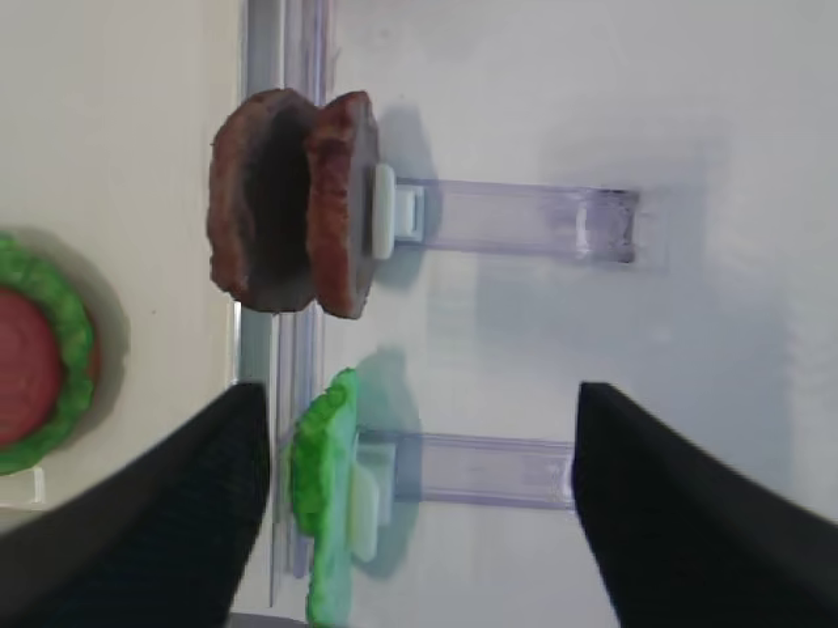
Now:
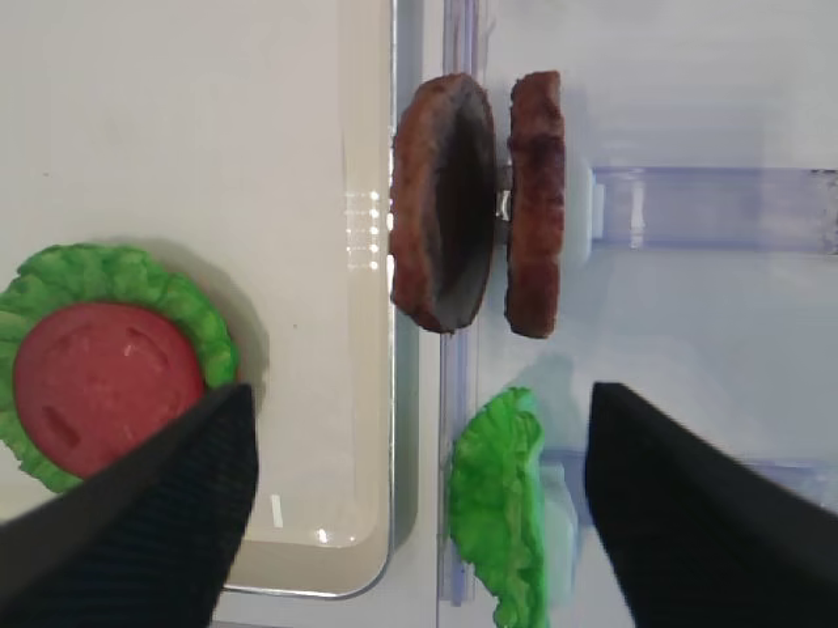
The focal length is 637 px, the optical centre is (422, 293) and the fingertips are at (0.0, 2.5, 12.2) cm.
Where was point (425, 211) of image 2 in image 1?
[234, 199]
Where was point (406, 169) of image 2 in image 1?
[218, 162]
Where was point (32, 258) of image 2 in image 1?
out of view
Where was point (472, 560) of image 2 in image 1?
[312, 534]
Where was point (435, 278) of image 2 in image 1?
[247, 259]
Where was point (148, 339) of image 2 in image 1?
[10, 319]
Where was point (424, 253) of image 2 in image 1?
[235, 235]
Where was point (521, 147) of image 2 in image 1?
[314, 148]
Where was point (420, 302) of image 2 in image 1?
[234, 280]
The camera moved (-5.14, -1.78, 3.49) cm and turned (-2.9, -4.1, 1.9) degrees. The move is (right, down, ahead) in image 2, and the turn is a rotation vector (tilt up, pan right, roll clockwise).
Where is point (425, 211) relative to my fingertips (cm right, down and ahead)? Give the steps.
Same point in image 1: (234, 199)
Lens distortion: small
Corrected for the turn = (234, 199) rotated by (2.9, 4.1, -1.9) degrees = (278, 173)
Shift in x = 278 - 425 = -147 px
Pixels from centre = 278 - 422 = -144 px
Depth = (focal length · move right - pixels from centre · move ahead) / shift = (637 · (-5.14) - (-144) · 3.49) / (-147) = (-3274.18 - (-502.56)) / (-147) = -2771.62 / (-147) = 18.9 cm
Right of the camera = (x - centre x) · depth / focal length = (425 - 422) · 18.9 / 637 = 0.1 cm
Down from the camera = (y - centre y) · depth / focal length = (211 - 293) · 18.9 / 637 = -2.4 cm
From the fingertips = (right, down, depth) - fingertips = (0.1, -2.4, 18.9) - (0.0, 2.5, 12.2) = (0.1, -4.9, 6.7) cm
Between the fingers? no
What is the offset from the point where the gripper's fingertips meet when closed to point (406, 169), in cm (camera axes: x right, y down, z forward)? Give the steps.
Same point in image 1: (218, 162)
Lens distortion: small
Corrected for the turn = (218, 162) rotated by (2.9, 4.1, -1.9) degrees = (261, 137)
Shift in x = 261 - 406 = -145 px
Pixels from centre = 261 - 422 = -161 px
Depth = (focal length · move right - pixels from centre · move ahead) / shift = (637 · (-5.14) - (-161) · 3.49) / (-145) = (-3274.18 - (-561.89)) / (-145) = -2712.29 / (-145) = 18.7 cm
Right of the camera = (x - centre x) · depth / focal length = (406 - 422) · 18.7 / 637 = -0.5 cm
Down from the camera = (y - centre y) · depth / focal length = (169 - 293) · 18.7 / 637 = -3.6 cm
From the fingertips = (right, down, depth) - fingertips = (-0.5, -3.6, 18.7) - (0.0, 2.5, 12.2) = (-0.5, -6.1, 6.5) cm
Between the fingers? no
